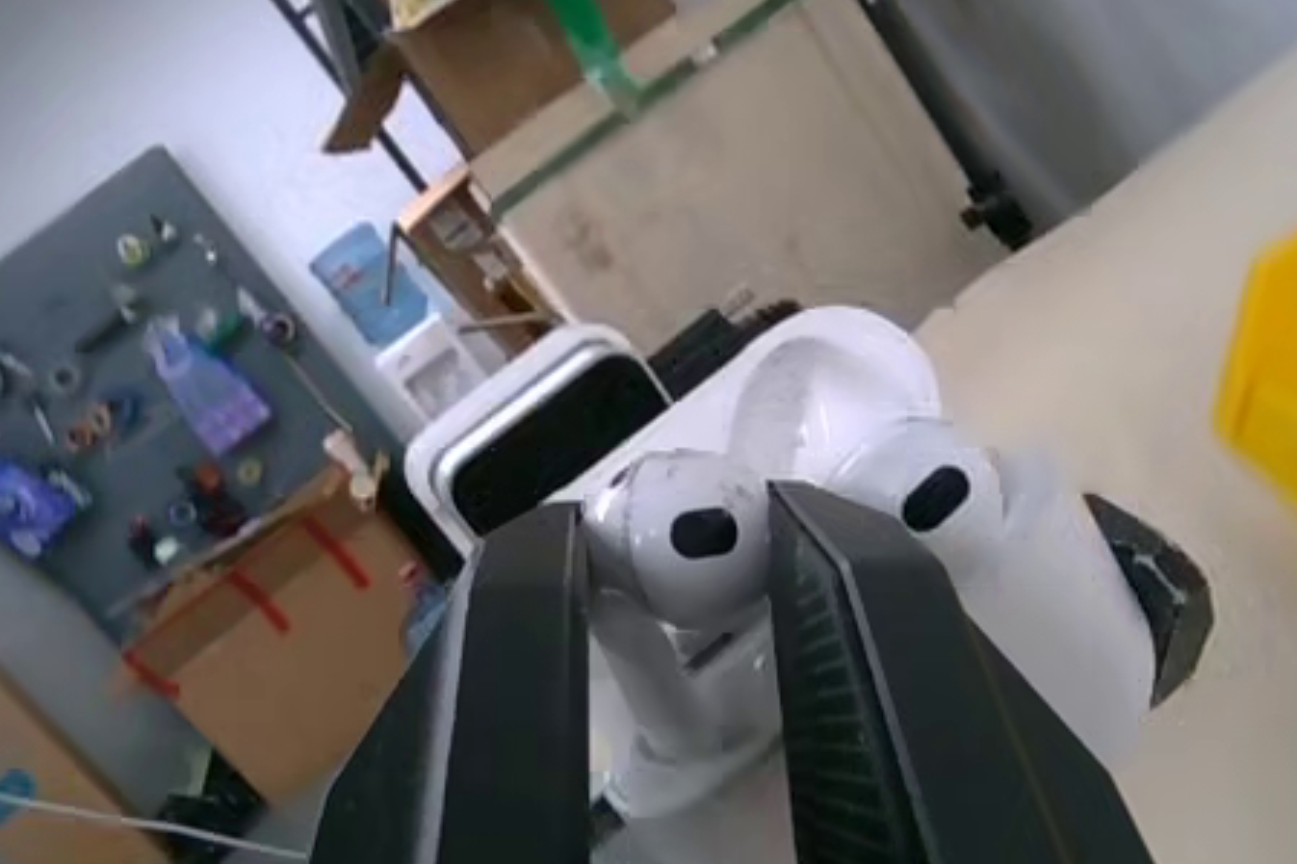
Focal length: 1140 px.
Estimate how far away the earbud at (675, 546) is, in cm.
9.9
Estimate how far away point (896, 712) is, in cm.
6.6
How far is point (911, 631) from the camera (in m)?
0.071
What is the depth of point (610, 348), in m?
0.202
